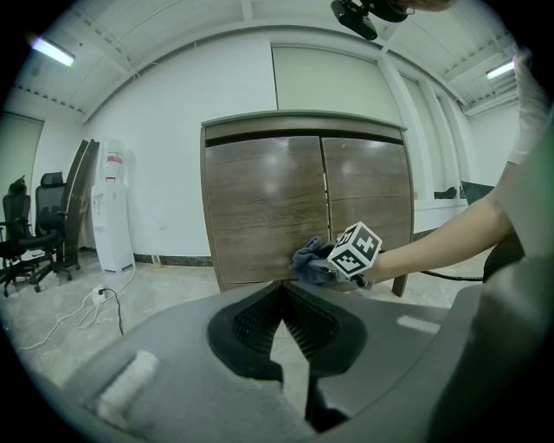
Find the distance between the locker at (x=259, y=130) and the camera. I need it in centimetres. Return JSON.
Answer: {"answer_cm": 35.0}
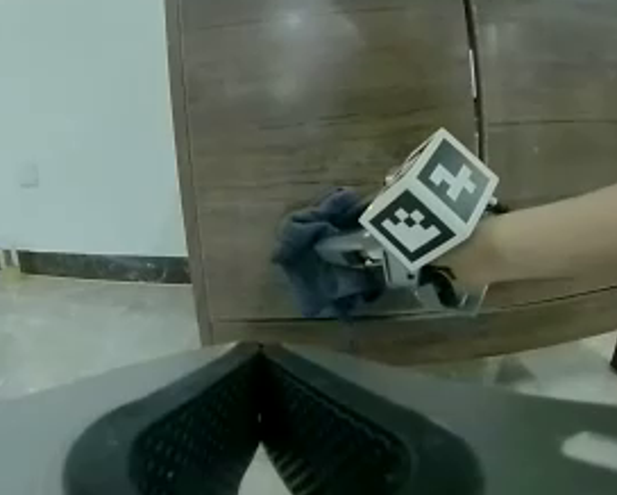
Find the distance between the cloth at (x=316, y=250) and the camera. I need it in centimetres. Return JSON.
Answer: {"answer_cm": 39.1}
